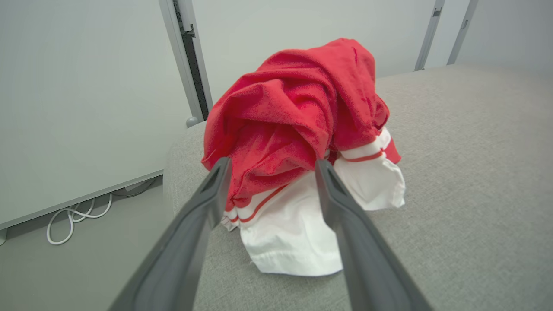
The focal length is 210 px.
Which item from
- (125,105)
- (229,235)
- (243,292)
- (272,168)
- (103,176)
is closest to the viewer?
(272,168)

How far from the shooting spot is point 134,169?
0.683 metres

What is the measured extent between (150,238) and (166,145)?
288 millimetres

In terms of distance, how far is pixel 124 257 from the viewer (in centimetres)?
56.5

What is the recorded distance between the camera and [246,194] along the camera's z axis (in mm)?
158

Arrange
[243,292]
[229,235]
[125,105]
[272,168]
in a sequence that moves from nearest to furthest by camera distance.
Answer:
1. [272,168]
2. [243,292]
3. [229,235]
4. [125,105]

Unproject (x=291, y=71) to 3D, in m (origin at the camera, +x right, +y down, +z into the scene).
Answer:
(0.012, -0.059, 0.150)

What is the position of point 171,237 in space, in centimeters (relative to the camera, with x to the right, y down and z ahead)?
(-3.2, 2.6, 6.5)

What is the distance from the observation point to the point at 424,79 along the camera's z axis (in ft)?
1.676

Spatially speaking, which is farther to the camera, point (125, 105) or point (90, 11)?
point (125, 105)

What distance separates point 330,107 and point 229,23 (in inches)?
22.70

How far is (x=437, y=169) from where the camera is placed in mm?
258

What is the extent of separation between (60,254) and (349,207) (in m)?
0.860

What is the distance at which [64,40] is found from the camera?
44.6 centimetres

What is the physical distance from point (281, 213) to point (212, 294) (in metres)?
0.094

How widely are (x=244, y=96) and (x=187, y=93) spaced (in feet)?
1.861

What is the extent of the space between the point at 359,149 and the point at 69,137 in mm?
734

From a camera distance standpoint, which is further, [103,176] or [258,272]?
[103,176]

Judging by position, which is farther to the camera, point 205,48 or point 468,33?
point 468,33

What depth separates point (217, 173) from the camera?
94 mm

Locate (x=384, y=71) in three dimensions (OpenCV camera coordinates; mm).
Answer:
(514, -383, 971)

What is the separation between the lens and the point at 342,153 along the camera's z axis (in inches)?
6.53

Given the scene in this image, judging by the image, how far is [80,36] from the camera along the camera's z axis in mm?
456
